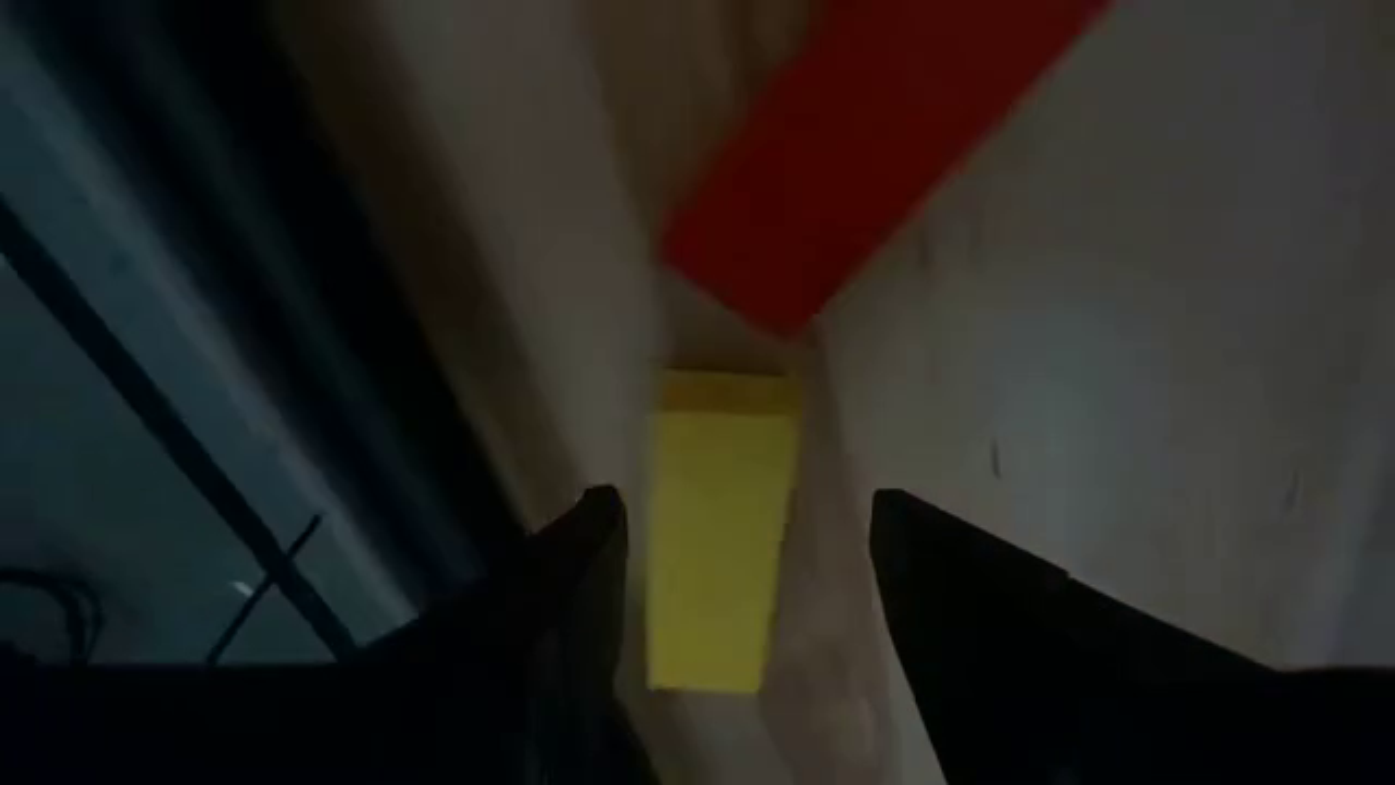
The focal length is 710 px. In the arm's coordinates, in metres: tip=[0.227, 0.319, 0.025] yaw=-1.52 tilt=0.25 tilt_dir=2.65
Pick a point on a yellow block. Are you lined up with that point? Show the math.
Yellow block: pixel (716, 530)
Going straight down, the gripper lands at: (770, 481)
Gap right in the image ≈ -0.010 m
Gap up in the image ≈ -0.012 m
Image right, in the arm's axes = (cos(yaw), sin(yaw)) = (cos(-1.52), sin(-1.52)) = (0.051, -0.999)
Image up, in the arm's axes = (-sin(yaw), cos(yaw)) = (0.999, 0.051)
Move = gap right * image right + gap up * image up = -0.010 * (0.051, -0.999) + (-0.012) * (0.999, 0.051) = (-0.012, 0.009) m
New position = tip + move = (0.227, 0.319) + (-0.012, 0.009) = (0.215, 0.328) m
Distance to move = sqrt((-0.012)^2 + 0.009^2) = 0.015 m
Lined up (within 0.02 m)? 0.015 < 0.02, so yes
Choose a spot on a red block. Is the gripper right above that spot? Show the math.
Red block: pixel (862, 136)
Going straight down, the gripper lands at: (770, 481)
Gap right in the image ≈ 0.009 m
Gap up in the image ≈ 0.056 m
Image right, in the arm's axes = (cos(yaw), sin(yaw)) = (cos(-1.52), sin(-1.52)) = (0.051, -0.999)
Image up, in the arm's axes = (-sin(yaw), cos(yaw)) = (0.999, 0.051)
Move = gap right * image right + gap up * image up = 0.009 * (0.051, -0.999) + 0.056 * (0.999, 0.051) = (0.056, -0.006) m
New position = tip + move = (0.227, 0.319) + (0.056, -0.006) = (0.283, 0.313) m
Distance to move = sqrt(0.056^2 + (-0.006)^2) = 0.056 m
Lined up (within 0.02 m)? 0.056 >= 0.02, so no
